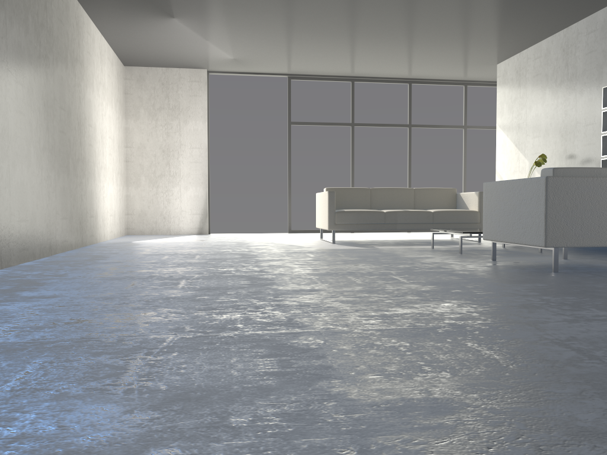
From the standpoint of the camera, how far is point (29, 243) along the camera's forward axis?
3.97 metres

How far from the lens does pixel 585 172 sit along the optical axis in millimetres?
3309

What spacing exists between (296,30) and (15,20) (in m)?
3.27

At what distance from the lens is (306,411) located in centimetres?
104

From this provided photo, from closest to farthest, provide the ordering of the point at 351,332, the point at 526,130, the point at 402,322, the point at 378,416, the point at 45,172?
the point at 378,416
the point at 351,332
the point at 402,322
the point at 45,172
the point at 526,130

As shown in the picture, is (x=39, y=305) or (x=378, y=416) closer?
(x=378, y=416)

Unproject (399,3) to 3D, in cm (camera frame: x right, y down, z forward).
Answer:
(98, -230, 541)

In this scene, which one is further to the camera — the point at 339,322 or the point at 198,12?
the point at 198,12

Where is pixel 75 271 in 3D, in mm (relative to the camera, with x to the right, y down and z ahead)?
(-1460, 279, 3367)

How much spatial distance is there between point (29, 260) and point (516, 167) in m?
6.05

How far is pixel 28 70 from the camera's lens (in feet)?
13.0

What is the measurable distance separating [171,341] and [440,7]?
509cm

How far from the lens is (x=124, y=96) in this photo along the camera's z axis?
25.5 ft

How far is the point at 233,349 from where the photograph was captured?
149 centimetres

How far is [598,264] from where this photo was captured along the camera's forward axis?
3.70m

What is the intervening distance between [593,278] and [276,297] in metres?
1.88

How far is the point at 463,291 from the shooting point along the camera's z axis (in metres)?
2.53

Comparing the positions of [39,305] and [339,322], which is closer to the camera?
[339,322]

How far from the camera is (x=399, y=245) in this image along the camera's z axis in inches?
221

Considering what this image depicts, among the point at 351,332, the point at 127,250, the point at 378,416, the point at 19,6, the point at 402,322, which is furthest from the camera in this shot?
the point at 127,250

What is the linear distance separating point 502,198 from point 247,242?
3.29 metres

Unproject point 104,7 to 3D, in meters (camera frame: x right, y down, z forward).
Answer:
(-2.08, -2.30, 5.50)

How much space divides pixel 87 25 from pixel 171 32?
0.97 meters
